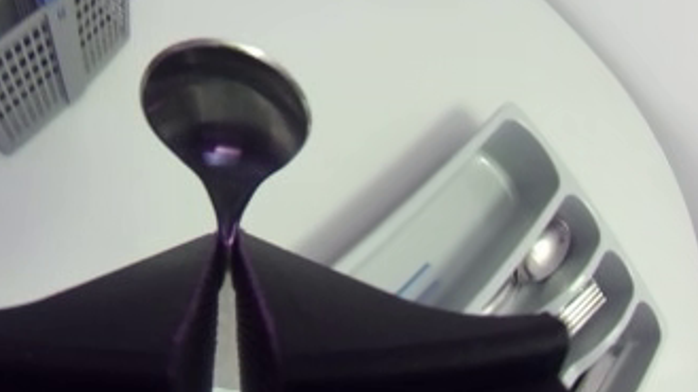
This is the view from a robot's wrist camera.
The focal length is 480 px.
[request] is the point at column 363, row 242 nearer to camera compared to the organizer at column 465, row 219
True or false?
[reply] True.
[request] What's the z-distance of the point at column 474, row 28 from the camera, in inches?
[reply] 19.6 in from the camera.
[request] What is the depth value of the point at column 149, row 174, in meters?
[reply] The point at column 149, row 174 sits about 0.322 m away.
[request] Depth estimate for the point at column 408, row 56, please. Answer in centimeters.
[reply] About 44.7 cm from the camera.
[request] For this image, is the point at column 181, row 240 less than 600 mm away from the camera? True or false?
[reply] True.
